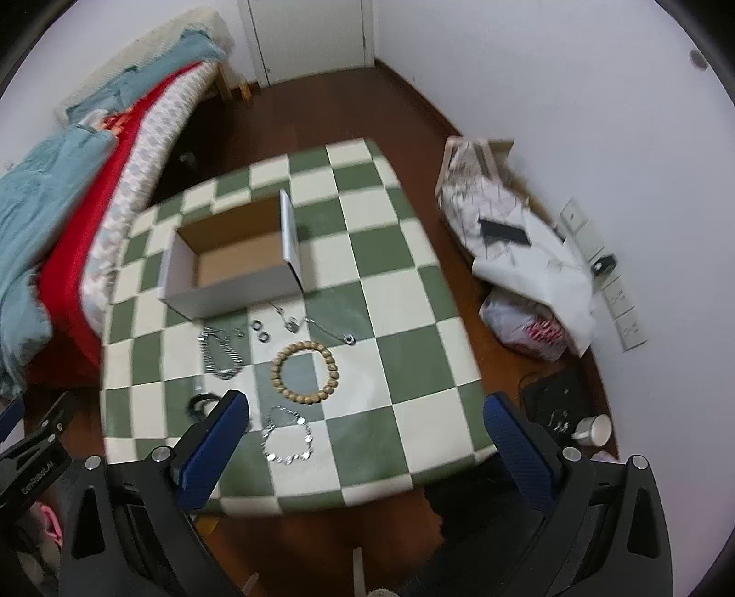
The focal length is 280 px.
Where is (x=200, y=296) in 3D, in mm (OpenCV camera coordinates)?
(-204, -19, 308)

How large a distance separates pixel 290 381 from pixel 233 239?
0.768 feet

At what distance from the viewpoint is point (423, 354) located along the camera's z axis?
1.048 ft

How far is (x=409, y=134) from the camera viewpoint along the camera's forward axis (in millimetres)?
1187

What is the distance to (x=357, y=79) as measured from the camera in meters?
1.529

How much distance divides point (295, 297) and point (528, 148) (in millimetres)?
866

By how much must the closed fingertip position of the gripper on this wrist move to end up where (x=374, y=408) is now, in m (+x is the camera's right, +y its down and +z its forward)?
(0.008, 0.068, 0.169)

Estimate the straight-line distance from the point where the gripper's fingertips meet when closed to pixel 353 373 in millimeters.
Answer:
188

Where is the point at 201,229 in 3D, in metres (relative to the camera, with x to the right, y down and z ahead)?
(-0.239, -0.121, 0.351)

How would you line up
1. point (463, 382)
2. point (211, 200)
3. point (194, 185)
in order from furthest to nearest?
1. point (194, 185)
2. point (211, 200)
3. point (463, 382)

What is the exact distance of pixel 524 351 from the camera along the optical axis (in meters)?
0.690

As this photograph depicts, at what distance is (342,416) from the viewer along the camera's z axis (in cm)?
29.5

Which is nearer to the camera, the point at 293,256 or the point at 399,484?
the point at 399,484

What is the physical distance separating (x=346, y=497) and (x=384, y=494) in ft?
0.136

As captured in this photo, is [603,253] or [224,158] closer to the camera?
[603,253]

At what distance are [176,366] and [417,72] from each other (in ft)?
5.774

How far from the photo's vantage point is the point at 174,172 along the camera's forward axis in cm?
118.3

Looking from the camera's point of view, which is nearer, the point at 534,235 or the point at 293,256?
the point at 293,256

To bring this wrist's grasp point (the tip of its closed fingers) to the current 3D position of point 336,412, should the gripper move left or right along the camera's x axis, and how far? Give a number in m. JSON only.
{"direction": "left", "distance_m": 0.033}

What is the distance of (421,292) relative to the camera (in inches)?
13.78

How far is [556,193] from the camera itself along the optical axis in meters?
0.652

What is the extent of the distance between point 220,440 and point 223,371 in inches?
10.69

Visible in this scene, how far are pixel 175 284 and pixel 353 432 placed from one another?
0.295 meters

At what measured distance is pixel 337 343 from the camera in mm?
328

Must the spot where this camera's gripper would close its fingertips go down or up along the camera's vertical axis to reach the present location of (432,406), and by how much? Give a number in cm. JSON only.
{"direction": "down", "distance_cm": 6.7}

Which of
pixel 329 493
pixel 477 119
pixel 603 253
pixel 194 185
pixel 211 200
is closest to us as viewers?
pixel 329 493

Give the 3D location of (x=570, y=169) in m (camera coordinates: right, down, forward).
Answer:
(0.566, -0.394, 0.556)
